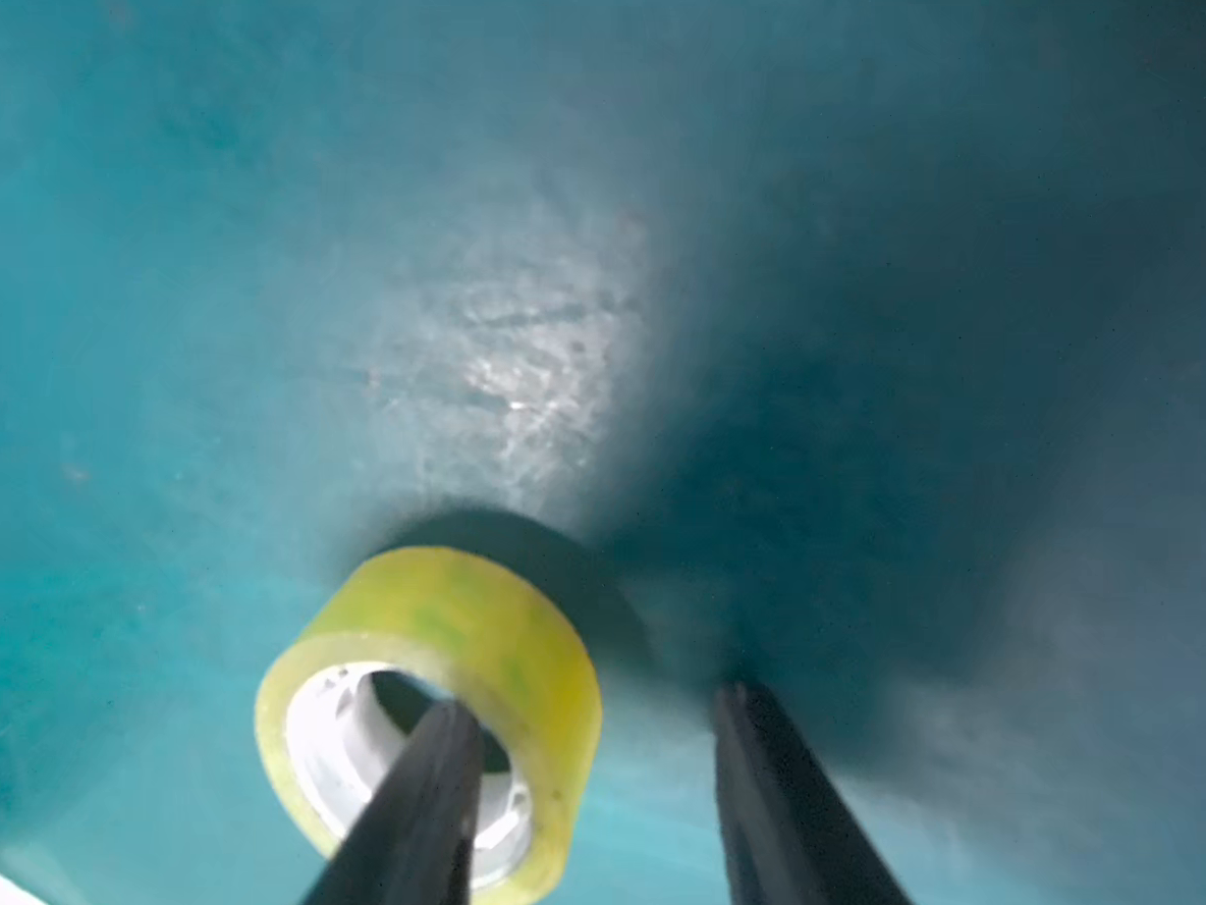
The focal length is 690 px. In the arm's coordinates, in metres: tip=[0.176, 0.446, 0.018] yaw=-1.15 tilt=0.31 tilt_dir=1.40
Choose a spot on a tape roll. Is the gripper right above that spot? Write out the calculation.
Tape roll: at (429, 616)
Spot straight below the gripper: (580, 764)
Gap right in the picture ≈ -0.018 m
Gap up in the picture ≈ 0.023 m
Picture right, in the arm's axes = (cos(yaw), sin(yaw)) = (cos(-1.15), sin(-1.15)) = (0.408, -0.913)
Picture up, in the arm's axes = (-sin(yaw), cos(yaw)) = (0.913, 0.408)
Move = gap right · picture right + gap up · picture up = -0.018 · (0.408, -0.913) + 0.023 · (0.913, 0.408) = (0.014, 0.026) m
Goal = tip + move = (0.176, 0.446) + (0.014, 0.026) = (0.190, 0.472) m
Distance to move = √(0.014² + 0.026²) = 0.030 m
Lined up (within 0.02 m)? 0.030 ≥ 0.02, so no
